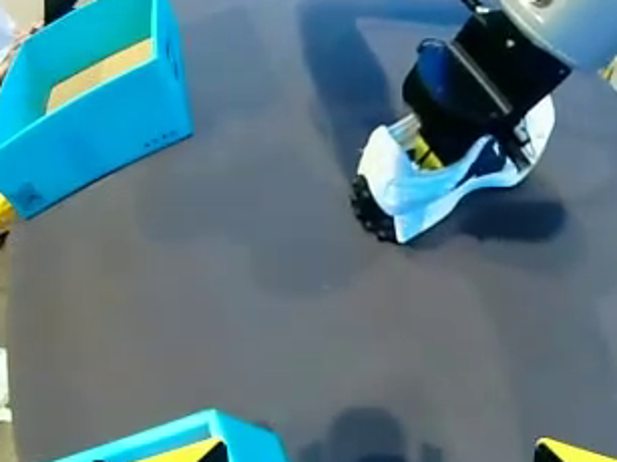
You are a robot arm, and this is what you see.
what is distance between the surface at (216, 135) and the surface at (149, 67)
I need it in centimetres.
14.2 centimetres
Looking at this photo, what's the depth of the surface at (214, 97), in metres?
0.619 metres
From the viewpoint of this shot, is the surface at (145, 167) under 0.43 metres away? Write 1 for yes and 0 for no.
0
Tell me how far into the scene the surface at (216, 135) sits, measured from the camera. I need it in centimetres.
57.1 centimetres
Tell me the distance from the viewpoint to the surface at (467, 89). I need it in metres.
0.260 metres
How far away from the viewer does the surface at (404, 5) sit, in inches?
27.8 inches
